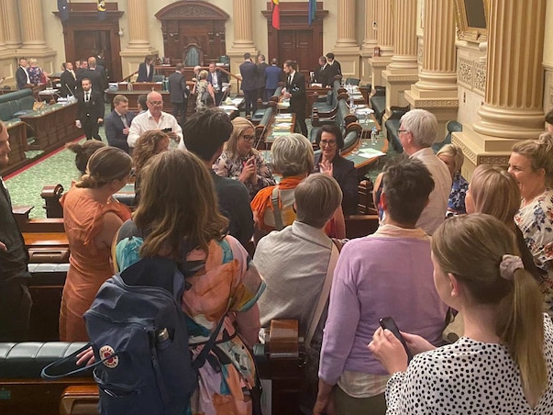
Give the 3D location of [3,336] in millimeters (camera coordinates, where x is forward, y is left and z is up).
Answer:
(3387, 1306, -617)

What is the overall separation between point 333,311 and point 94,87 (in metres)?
11.3

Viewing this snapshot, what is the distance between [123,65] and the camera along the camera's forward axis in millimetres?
21287

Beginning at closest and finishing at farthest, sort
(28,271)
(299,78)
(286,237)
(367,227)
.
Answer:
1. (286,237)
2. (28,271)
3. (367,227)
4. (299,78)

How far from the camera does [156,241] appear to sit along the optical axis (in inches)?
84.1

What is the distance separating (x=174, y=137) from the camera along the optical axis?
22.4ft

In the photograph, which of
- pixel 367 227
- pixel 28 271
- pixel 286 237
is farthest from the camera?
pixel 367 227

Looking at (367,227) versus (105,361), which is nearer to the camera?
(105,361)

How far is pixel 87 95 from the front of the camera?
12285 millimetres

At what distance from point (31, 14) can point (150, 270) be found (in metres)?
21.0

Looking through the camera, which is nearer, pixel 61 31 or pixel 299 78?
pixel 299 78

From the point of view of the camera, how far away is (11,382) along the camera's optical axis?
2.75m

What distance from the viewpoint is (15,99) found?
43.8 feet

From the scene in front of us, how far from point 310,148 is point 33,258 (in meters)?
2.02

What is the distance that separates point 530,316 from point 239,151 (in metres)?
3.37

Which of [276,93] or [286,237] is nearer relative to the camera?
[286,237]

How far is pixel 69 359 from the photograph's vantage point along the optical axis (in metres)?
2.56

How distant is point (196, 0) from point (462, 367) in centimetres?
2071

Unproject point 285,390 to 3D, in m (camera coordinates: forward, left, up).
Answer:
(2.74, -0.04, -0.73)

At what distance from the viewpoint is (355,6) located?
2079 cm

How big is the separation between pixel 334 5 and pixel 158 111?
15322mm

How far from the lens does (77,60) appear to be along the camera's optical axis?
860 inches

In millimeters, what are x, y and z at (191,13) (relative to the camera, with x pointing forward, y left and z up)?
(21075, 2580, 5890)
